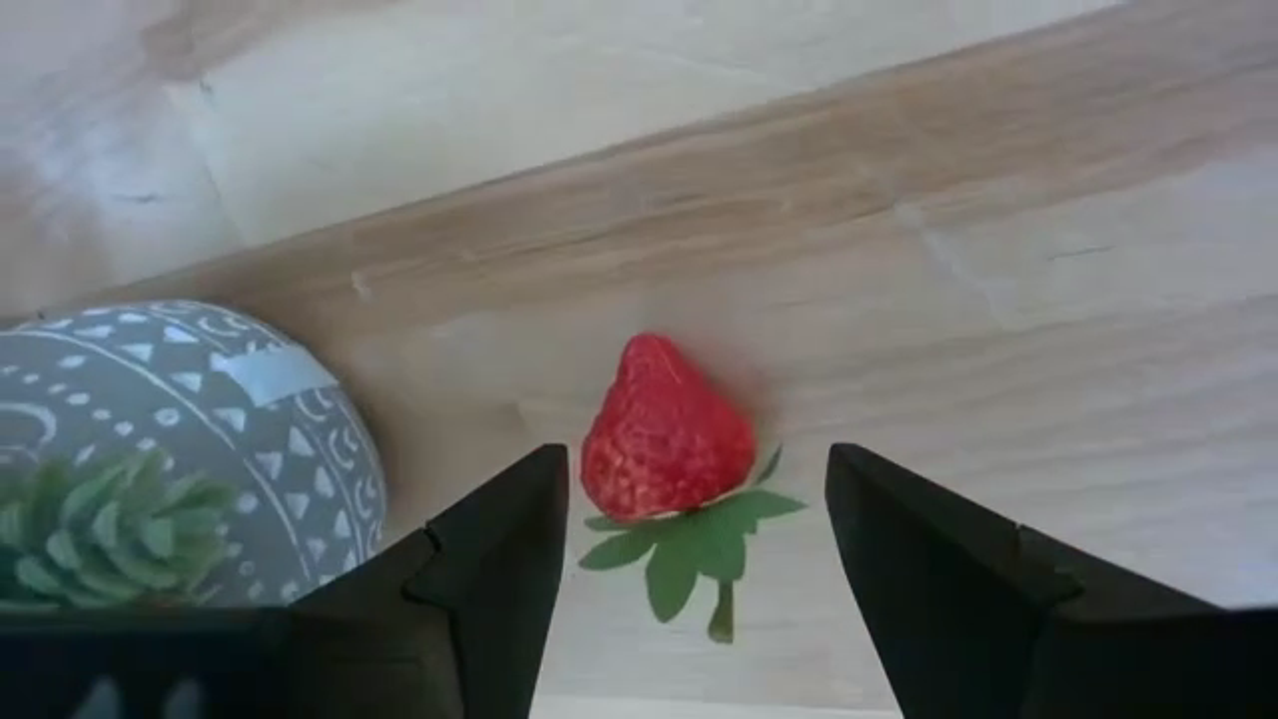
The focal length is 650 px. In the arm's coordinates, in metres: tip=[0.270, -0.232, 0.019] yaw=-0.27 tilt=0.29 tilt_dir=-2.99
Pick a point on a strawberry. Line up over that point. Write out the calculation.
Strawberry: pixel (663, 438)
Going straight down, the gripper lands at: (707, 466)
Gap right in the image ≈ -0.007 m
Gap up in the image ≈ 0.004 m
Image right, in the arm's axes = (cos(yaw), sin(yaw)) = (cos(-0.27), sin(-0.27)) = (0.964, -0.267)
Image up, in the arm's axes = (-sin(yaw), cos(yaw)) = (0.267, 0.964)
Move = gap right × image right + gap up × image up = -0.007 × (0.964, -0.267) + 0.004 × (0.267, 0.964) = (-0.006, 0.006) m
Goal = tip + move = (0.270, -0.232) + (-0.006, 0.006) = (0.264, -0.226) m
Length of the move = √((-0.006)² + 0.006²) = 0.008 m
Lined up already (within 0.02 m)? 0.008 < 0.02, so yes
